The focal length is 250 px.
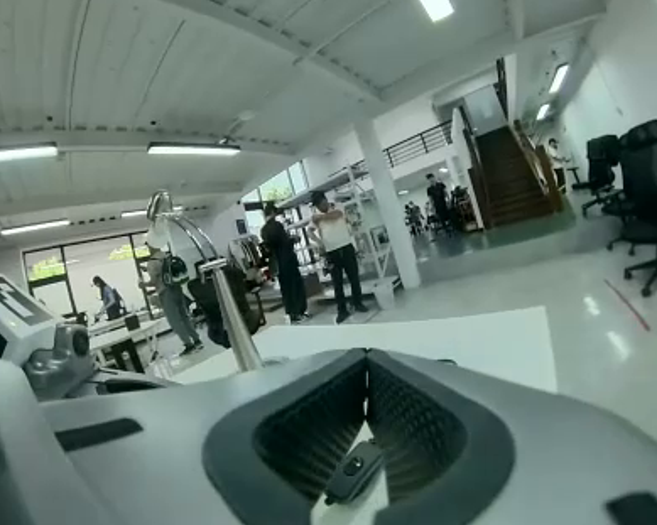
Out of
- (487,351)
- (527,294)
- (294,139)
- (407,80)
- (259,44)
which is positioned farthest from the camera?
(294,139)

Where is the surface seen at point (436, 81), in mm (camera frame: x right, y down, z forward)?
(1340, -2304, 2558)

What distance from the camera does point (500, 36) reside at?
1.852m

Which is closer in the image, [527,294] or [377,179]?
[527,294]

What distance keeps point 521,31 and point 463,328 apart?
3356 millimetres

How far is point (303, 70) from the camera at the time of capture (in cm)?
230.1

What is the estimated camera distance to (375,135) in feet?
10.934

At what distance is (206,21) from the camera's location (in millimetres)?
1274

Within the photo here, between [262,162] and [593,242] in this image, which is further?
[262,162]

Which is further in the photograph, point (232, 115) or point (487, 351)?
point (232, 115)

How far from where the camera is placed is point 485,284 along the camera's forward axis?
2544 millimetres

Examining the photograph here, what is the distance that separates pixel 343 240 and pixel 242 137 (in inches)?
89.58

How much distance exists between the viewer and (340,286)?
3.116 meters

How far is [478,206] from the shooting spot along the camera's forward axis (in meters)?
4.288

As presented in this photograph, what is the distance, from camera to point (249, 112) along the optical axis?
2.537 meters

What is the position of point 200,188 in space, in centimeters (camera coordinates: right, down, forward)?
(-251.1, -136.6, 460.8)

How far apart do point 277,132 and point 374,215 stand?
79.06 inches

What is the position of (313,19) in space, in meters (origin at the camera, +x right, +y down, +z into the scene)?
(-0.207, -2.059, 1.614)

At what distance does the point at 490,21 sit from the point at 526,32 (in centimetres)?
49.4

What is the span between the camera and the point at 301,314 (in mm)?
3692

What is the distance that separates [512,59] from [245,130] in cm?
401.0

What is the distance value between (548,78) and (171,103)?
5757 mm

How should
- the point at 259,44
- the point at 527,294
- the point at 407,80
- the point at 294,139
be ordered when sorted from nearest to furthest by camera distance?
the point at 259,44 < the point at 527,294 < the point at 407,80 < the point at 294,139
